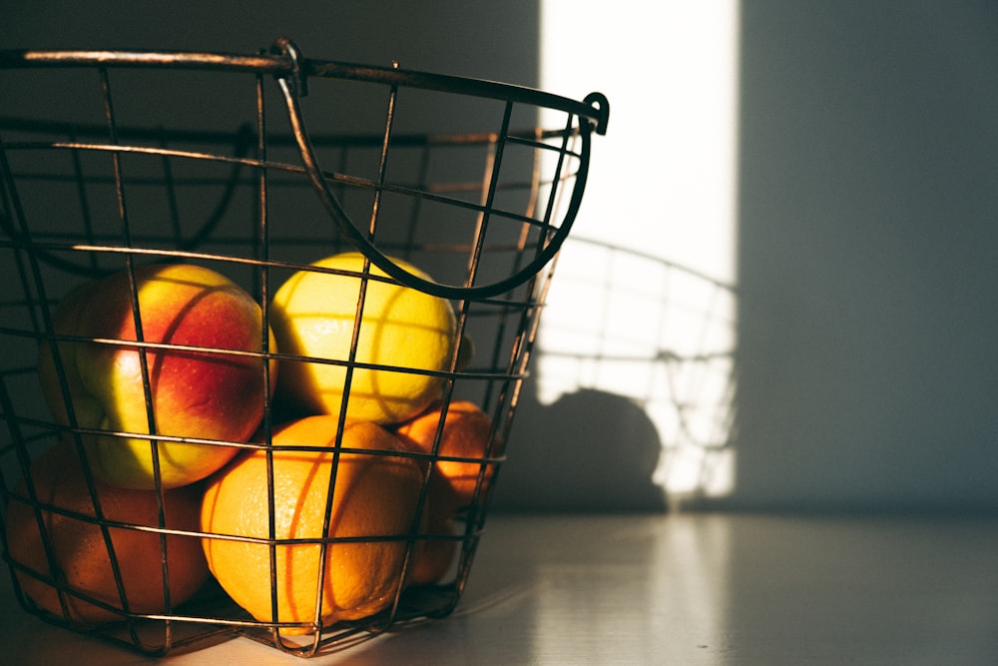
Question: Tell me the distance from the camera to the basket handle near (379,258).
Answer: The distance between the lens and the basket handle near (379,258) is 16.7 in.

Question: Tell me how far it is between the lemon near (380,343) and the apple near (172,371).
Answer: The apple near (172,371) lies at a distance from the lemon near (380,343) of about 3.0 in.

Question: What's the range from the camera to the apple near (172,371)?
Answer: The distance from the camera to the apple near (172,371) is 16.9 in.

Question: please estimate depth for the lemon near (380,343)
Answer: The estimated depth of the lemon near (380,343) from the camera is 18.5 in.

Question: What's the camera's distance to the orange near (302,516)?
Answer: The range from the camera to the orange near (302,516) is 17.2 in.

Question: Estimate the camera's range to the point at (174,28).
Answer: Along the camera's viewing axis, the point at (174,28) is 26.4 in out.

Question: how far is the orange near (302,516) from the basket handle near (379,258) in real life
Answer: The Euclidean distance from the basket handle near (379,258) to the orange near (302,516) measures 3.6 in.

Question: the depth at the point at (58,18)?
Answer: The point at (58,18) is at a depth of 26.0 in.

